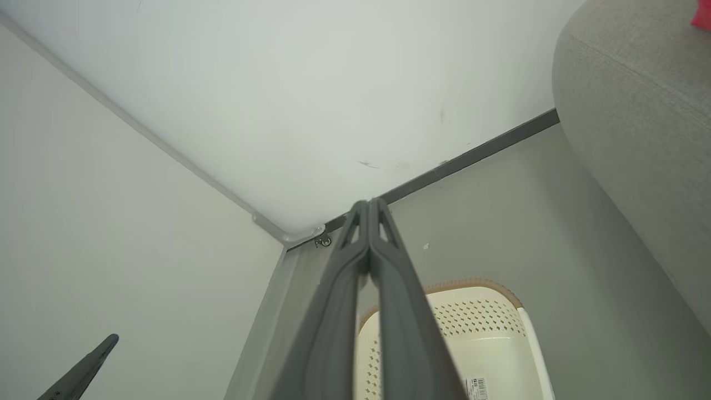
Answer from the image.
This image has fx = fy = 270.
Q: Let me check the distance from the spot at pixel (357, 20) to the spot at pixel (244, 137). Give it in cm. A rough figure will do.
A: ~40 cm
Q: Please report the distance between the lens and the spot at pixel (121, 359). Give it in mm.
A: ~621 mm
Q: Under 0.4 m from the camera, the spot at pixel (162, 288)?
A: No
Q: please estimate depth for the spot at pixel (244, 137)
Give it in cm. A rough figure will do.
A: ~75 cm
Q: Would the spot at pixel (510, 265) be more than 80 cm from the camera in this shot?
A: No
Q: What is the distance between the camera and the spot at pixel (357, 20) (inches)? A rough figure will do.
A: ~23 in
